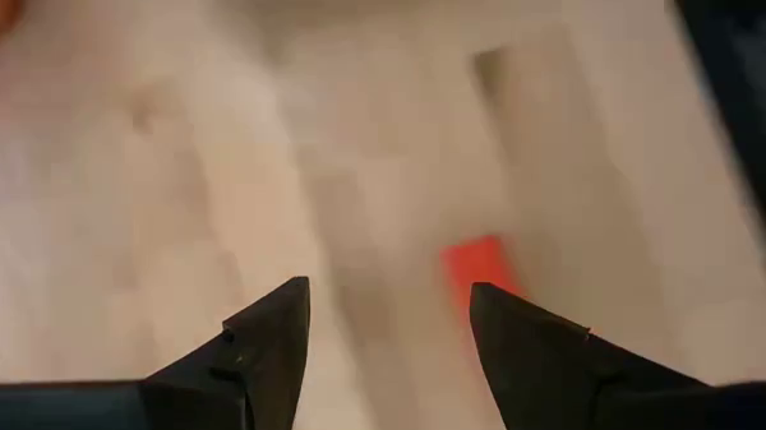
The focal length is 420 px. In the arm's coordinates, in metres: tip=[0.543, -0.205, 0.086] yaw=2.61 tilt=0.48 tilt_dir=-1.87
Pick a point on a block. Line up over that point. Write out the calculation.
Block: at (480, 267)
Going straight down, the gripper lands at: (404, 297)
Gap right in the image ≈ 0.035 m
Gap up in the image ≈ 0.014 m
Image right, in the arm's axes = (cos(yaw), sin(yaw)) = (cos(2.61), sin(2.61)) = (-0.862, 0.507)
Image up, in the arm's axes = (-sin(yaw), cos(yaw)) = (-0.507, -0.862)
Move = gap right · image right + gap up · image up = 0.035 · (-0.862, 0.507) + 0.014 · (-0.507, -0.862) = (-0.037, 0.006) m
Goal = tip + move = (0.543, -0.205) + (-0.037, 0.006) = (0.506, -0.199) m
Distance to move = √((-0.037)² + 0.006²) = 0.037 m
Lined up to begin with (within 0.02 m)? 0.037 ≥ 0.02, so no
